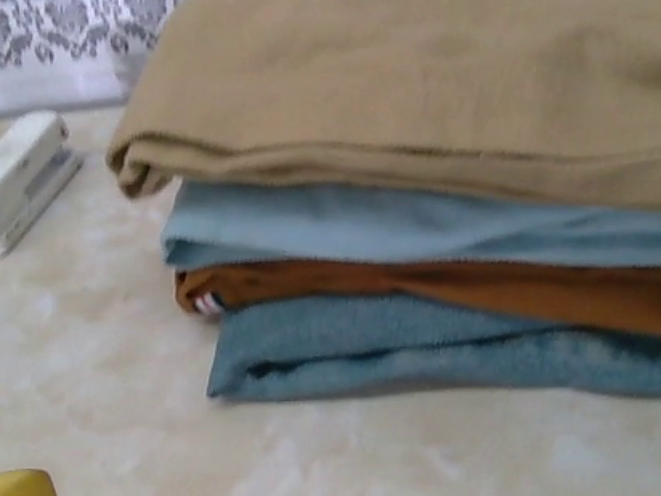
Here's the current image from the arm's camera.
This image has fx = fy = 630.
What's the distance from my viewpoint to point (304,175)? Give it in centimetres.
It's about 22.7 centimetres away.
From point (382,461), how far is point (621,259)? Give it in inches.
4.7 inches
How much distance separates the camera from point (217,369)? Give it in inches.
The depth is 10.7 inches.
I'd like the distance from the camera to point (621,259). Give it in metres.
About 0.226 metres from the camera.
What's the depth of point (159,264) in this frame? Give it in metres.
Looks like 0.356 metres.
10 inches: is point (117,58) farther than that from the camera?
yes
